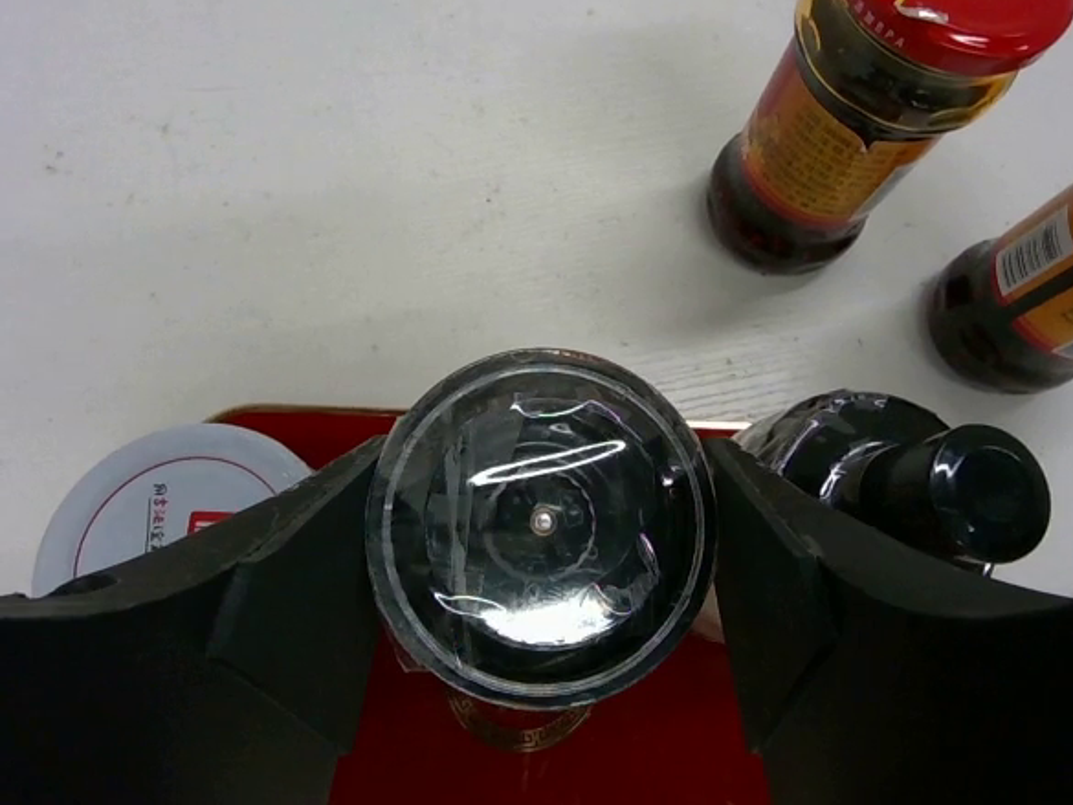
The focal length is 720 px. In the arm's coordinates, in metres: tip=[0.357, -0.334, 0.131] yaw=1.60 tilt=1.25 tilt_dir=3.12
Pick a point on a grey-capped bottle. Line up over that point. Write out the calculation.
Grey-capped bottle: at (536, 540)
Spot straight below the gripper: (550, 454)
Gap right in the picture ≈ -0.005 m
Gap up in the picture ≈ -0.020 m
Picture right, in the arm's axes = (cos(yaw), sin(yaw)) = (cos(1.60), sin(1.60)) = (-0.029, 1.000)
Picture up, in the arm's axes = (-sin(yaw), cos(yaw)) = (-1.000, -0.029)
Move = gap right × picture right + gap up × picture up = -0.005 × (-0.029, 1.000) + (-0.020) × (-1.000, -0.029) = (0.020, -0.004) m
New position = tip + move = (0.357, -0.334) + (0.020, -0.004) = (0.377, -0.338) m
Length of the move = √(0.020² + (-0.004)²) = 0.02040 m
Lined up to begin with (within 0.02 m)? 0.02040 ≥ 0.02, so no
